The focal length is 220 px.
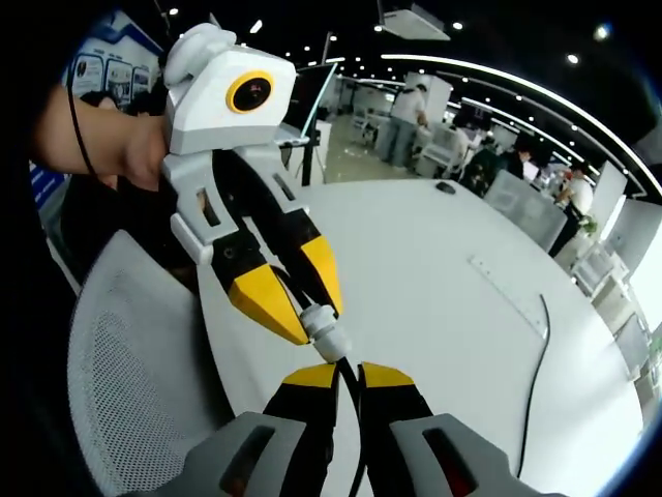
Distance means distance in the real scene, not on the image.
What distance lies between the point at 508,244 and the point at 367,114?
4.345m

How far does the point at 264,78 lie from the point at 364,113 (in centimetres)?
493.7

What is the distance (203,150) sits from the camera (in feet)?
0.337

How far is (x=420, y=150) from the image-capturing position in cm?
301.2

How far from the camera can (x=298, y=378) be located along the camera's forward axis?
8.2 cm

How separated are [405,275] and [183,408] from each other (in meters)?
0.431

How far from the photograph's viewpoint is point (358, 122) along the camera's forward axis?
4041mm

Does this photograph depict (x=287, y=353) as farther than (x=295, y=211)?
Yes

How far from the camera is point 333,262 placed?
0.445 feet

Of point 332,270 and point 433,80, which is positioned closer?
point 332,270

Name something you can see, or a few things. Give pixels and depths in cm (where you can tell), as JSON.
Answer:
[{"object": "gland", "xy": [326, 329], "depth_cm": 11.2}, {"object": "thin black cable", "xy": [345, 374]}]

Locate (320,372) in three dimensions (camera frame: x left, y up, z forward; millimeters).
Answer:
(9, -52, 89)

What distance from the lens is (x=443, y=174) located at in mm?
2648

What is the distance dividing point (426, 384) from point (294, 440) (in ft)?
0.932

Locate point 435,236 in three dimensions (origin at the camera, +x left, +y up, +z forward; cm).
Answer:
(-26.0, 5.7, 55.4)

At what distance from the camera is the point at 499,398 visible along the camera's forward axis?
9.10 inches

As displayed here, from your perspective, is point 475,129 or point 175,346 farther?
point 475,129

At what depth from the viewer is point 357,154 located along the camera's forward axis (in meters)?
3.458
